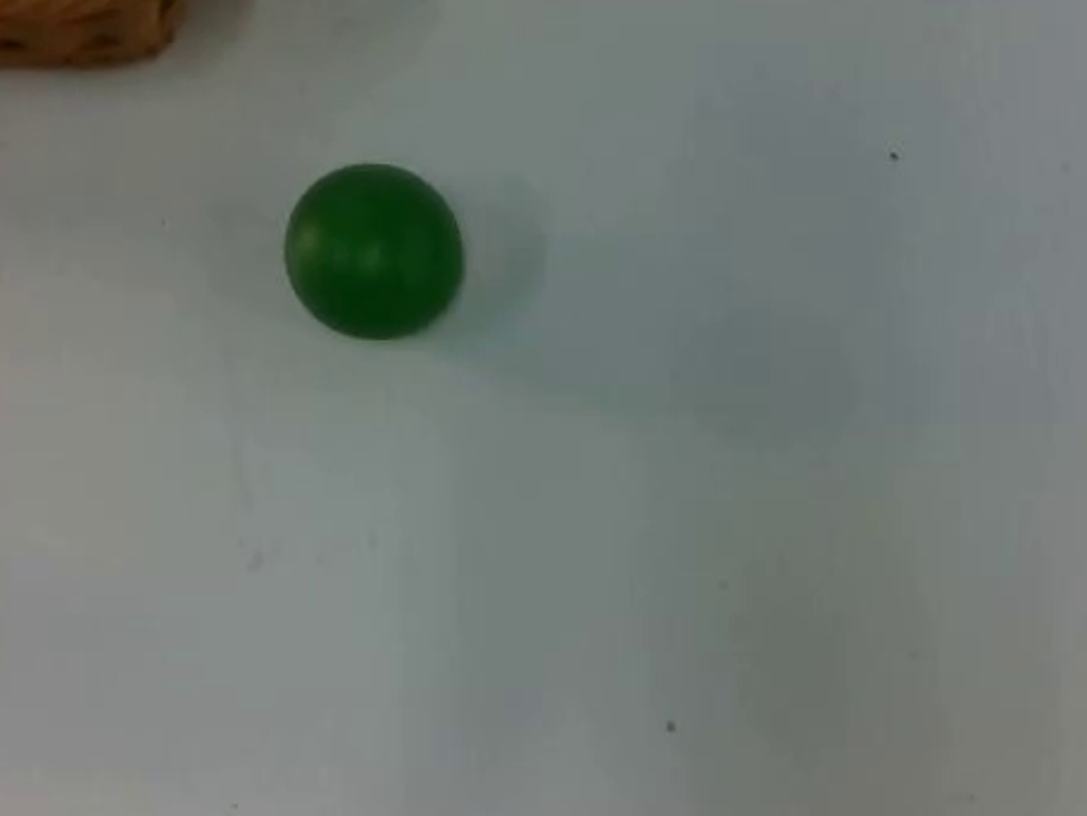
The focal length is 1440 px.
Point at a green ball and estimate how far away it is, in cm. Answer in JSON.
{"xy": [372, 239], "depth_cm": 35.6}
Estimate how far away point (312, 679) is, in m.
0.365
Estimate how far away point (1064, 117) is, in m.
0.405
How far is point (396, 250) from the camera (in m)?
0.357
